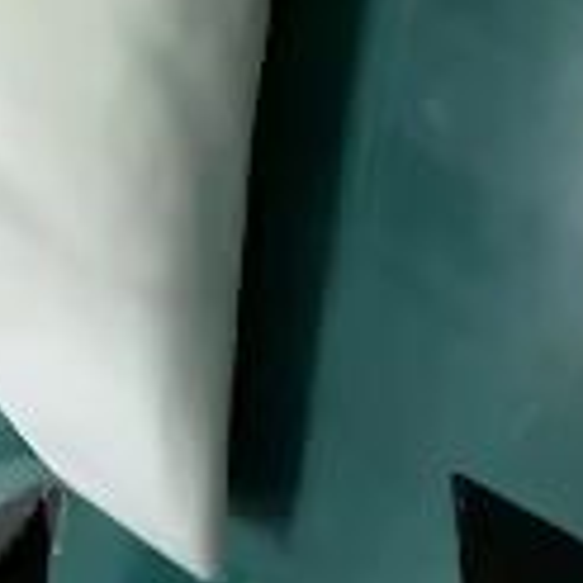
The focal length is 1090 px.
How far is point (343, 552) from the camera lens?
0.25m

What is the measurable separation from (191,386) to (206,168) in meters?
0.05

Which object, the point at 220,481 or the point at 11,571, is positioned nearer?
the point at 11,571

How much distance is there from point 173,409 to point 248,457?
0.104 feet

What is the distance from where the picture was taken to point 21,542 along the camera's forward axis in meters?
0.14

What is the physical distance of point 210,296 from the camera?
0.754 feet

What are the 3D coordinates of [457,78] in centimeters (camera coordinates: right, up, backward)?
(2.9, 3.8, -19.8)

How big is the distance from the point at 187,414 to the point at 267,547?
4.9 centimetres

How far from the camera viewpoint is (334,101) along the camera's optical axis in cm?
21.6

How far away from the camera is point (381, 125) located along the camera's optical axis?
0.692 ft

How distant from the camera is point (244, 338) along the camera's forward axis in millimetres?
253

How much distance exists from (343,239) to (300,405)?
43 millimetres

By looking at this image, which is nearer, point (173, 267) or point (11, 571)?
point (11, 571)

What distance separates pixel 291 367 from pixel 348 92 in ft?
0.21

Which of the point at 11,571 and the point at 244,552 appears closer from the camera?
the point at 11,571

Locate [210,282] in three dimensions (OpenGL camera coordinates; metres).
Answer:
(-0.017, 0.002, -0.228)

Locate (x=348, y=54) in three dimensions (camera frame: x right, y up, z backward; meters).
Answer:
(0.011, 0.045, -0.211)

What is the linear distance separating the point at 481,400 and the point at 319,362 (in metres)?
0.04

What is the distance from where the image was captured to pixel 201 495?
24.9cm

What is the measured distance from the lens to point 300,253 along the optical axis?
0.23 meters

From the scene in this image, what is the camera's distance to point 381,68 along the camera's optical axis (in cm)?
20.7
